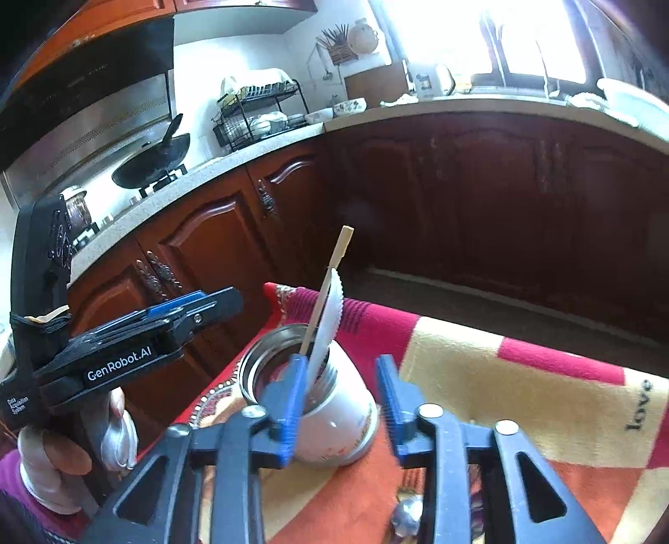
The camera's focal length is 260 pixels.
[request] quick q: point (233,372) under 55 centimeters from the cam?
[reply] Yes.
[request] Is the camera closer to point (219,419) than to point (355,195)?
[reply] Yes.
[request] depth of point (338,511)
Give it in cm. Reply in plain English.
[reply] Roughly 18.5 centimeters.
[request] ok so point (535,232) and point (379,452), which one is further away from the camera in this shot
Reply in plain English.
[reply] The farther one is point (535,232).
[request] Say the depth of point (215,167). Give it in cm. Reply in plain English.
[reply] About 61.2 centimeters from the camera.
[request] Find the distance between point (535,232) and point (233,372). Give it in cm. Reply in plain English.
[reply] 91.7 centimeters or so.
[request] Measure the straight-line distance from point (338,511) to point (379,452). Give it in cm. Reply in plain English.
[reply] Best guess: 7.6 centimeters.
